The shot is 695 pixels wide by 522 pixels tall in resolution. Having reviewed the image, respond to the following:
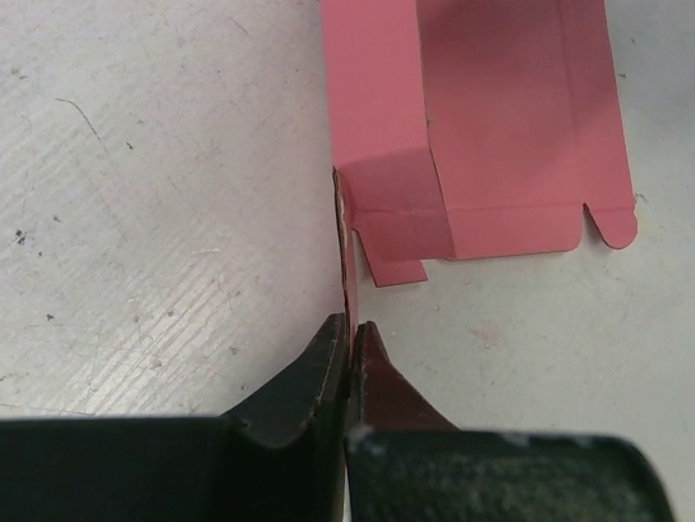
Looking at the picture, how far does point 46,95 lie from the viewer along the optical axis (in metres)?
0.179

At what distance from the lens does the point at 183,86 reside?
0.190m

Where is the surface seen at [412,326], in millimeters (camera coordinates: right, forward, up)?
(25, 191, -25)

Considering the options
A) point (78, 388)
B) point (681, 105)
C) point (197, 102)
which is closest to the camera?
point (78, 388)

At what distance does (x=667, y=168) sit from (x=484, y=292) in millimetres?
117

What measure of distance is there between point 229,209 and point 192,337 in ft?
0.155

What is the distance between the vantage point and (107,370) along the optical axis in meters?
0.167

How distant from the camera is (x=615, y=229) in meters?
0.215

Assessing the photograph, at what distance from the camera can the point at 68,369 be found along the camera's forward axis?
164 millimetres

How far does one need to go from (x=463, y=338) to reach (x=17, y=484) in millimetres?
176

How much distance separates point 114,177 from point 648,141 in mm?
232

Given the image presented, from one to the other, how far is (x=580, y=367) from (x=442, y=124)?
0.378ft

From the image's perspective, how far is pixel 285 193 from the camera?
0.190 meters

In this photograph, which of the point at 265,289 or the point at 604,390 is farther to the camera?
the point at 604,390

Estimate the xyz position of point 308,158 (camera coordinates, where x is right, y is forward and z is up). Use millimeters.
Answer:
(-15, 195, 39)

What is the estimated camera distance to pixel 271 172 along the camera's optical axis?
191mm

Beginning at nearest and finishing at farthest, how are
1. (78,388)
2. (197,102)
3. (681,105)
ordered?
(78,388)
(197,102)
(681,105)

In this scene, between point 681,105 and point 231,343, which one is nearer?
point 231,343

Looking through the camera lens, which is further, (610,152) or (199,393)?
(610,152)

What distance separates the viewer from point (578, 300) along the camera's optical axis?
0.682 feet

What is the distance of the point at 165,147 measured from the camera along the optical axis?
0.605 feet

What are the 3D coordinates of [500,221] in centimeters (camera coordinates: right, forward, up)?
(6.3, 20.4, 1.6)

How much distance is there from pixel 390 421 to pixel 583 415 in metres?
0.157
